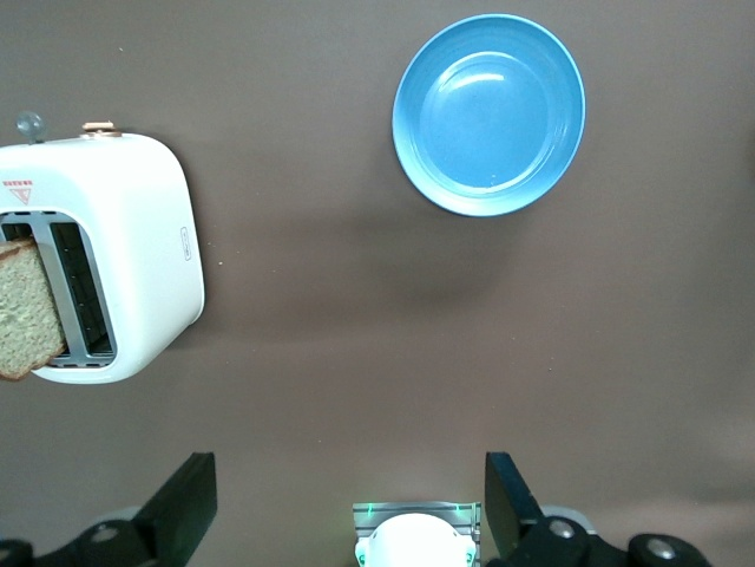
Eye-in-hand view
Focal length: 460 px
Prompt: How far in front of the tool tip does the toaster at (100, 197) sit along the approach axis, ignoring sideways offset? In millimetres, please.
Response: roughly 225 millimetres

Prompt: The gripper should point straight at the toaster. How far must it move in each in-plane direction? In millimetres, please.
Response: 225 millimetres left, 119 millimetres up

Prompt: up or down, gripper frame, gripper line to the blue plate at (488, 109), how far
In millimetres, please.
Response: 224 millimetres up

Prompt: Does the slice lie on the left-hand or right-hand side of the gripper?
Response: left

Prompt: Distance the end effector must still advance to come level with the slice? In millimetres, please.
Response: roughly 230 millimetres

Prompt: Measure the sideways offset of the blue plate from the jaws. In millimetres, please.
Response: 124 millimetres right

Prompt: What's the depth to the blue plate? In millimetres, please.
Response: roughly 485 millimetres

